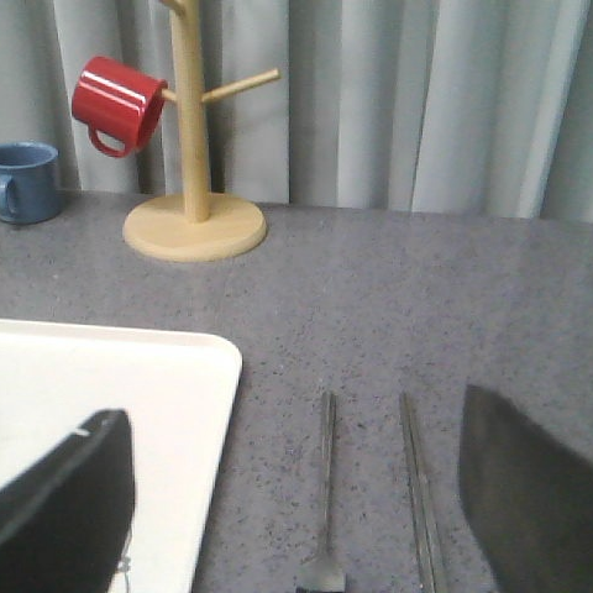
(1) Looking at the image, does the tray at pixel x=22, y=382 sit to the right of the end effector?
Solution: no
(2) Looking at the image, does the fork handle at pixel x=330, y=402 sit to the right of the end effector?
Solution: yes
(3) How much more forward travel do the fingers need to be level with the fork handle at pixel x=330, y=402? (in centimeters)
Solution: 27.2 centimeters ahead.
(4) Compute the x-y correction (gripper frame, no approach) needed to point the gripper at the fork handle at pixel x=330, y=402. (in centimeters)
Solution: Go 2.4 centimeters right and 15.7 centimeters down.
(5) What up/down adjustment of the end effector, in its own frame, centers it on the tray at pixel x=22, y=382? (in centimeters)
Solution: Move the gripper 14.7 centimeters down.
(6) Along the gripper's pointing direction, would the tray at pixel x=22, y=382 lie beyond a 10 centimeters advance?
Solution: yes
